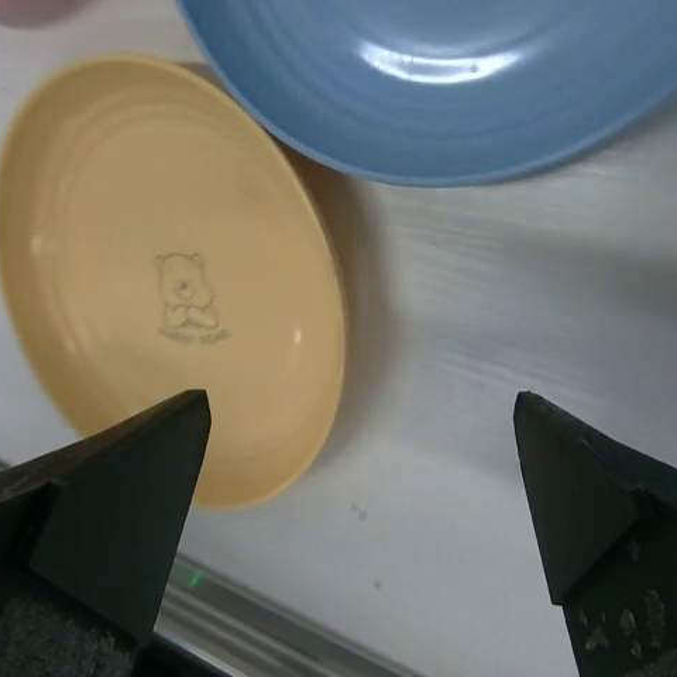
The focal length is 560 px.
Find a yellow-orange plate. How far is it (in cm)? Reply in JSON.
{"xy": [157, 282], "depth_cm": 26.9}
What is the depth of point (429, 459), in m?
0.233
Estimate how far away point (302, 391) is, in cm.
24.8
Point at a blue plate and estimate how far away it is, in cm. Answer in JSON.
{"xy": [467, 71], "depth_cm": 17.8}
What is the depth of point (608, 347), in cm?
18.8
